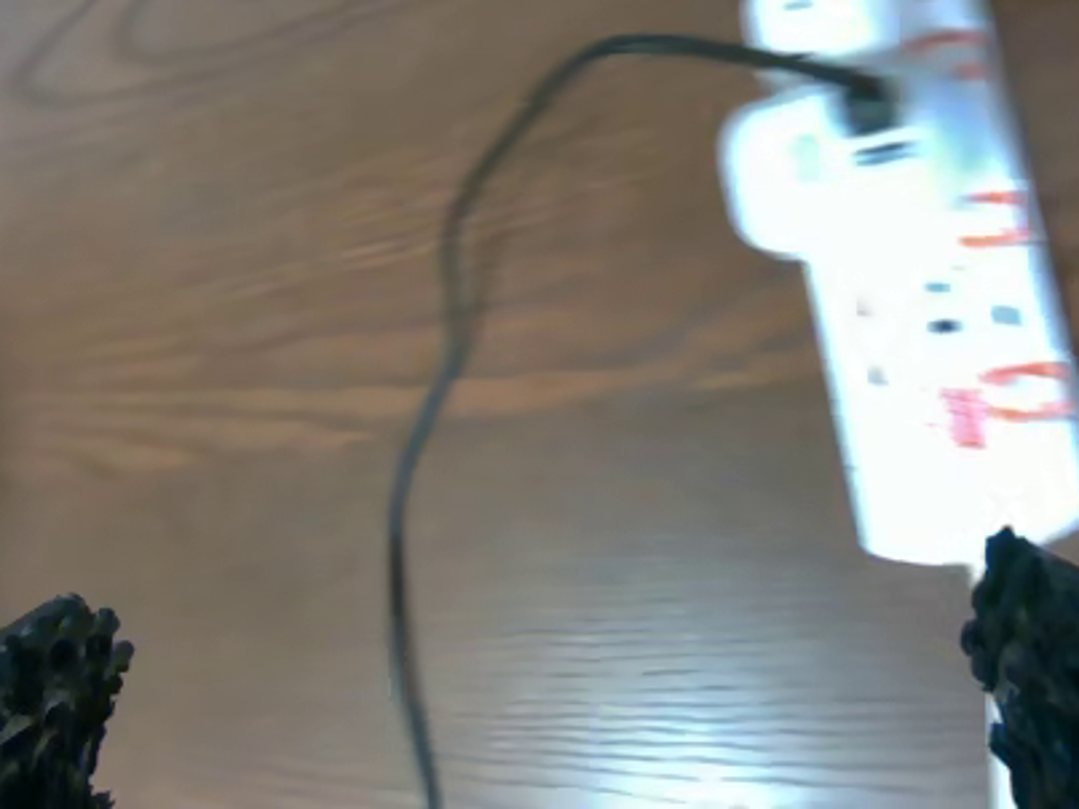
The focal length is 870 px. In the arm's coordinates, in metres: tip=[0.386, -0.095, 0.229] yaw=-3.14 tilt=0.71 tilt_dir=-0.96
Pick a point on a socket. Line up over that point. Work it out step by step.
Socket: pixel (917, 221)
Going straight down, the gripper lands at: (807, 507)
Error right in the picture ~ 0.041 m
Error up in the picture ~ 0.092 m
Picture right, in the arm's axes = (cos(yaw), sin(yaw)) = (cos(-3.14), sin(-3.14)) = (-1.000, -0.002)
Picture up, in the arm's axes = (-sin(yaw), cos(yaw)) = (0.002, -1.000)
Move = error right * picture right + error up * picture up = 0.041 * (-1.000, -0.002) + 0.092 * (0.002, -1.000) = (-0.041, -0.092) m
New position = tip + move = (0.386, -0.095) + (-0.041, -0.092) = (0.345, -0.187) m
Distance to move = sqrt((-0.041)**2 + (-0.092)**2) = 0.101 m
Already lined up (within 0.02 m)? 0.101 >= 0.02, so no
